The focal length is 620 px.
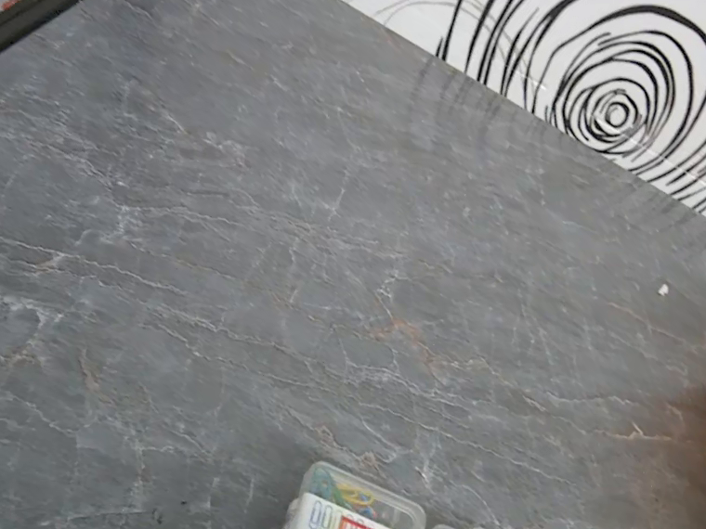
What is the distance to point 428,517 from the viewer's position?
0.887 ft

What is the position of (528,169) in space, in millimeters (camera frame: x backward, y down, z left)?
(-492, -64, -132)

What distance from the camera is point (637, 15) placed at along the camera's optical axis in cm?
53.7

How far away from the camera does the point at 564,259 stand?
0.436m

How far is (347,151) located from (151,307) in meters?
0.182

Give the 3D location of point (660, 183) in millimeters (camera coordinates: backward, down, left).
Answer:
(-597, -65, -279)

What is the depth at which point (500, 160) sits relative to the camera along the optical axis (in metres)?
0.485

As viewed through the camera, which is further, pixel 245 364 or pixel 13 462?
pixel 245 364

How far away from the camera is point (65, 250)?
0.285 meters

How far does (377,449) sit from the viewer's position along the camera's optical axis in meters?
0.283

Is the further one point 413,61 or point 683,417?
point 413,61

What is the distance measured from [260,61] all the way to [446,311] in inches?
8.33

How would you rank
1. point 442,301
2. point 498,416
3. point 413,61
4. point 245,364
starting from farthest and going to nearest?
point 413,61, point 442,301, point 498,416, point 245,364

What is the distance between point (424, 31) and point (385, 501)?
44.3cm

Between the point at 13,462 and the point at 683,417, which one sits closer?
the point at 13,462

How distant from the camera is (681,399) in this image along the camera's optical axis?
1.281 ft

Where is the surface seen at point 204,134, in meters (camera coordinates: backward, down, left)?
(-0.374, -0.070, 0.088)

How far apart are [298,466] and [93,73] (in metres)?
0.249

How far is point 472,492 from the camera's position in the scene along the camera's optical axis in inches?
11.33

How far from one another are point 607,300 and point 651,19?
0.241m

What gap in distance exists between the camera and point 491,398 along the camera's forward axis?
330 millimetres

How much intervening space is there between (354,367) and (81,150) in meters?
0.178

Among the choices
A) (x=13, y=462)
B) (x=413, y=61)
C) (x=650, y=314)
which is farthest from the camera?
(x=413, y=61)
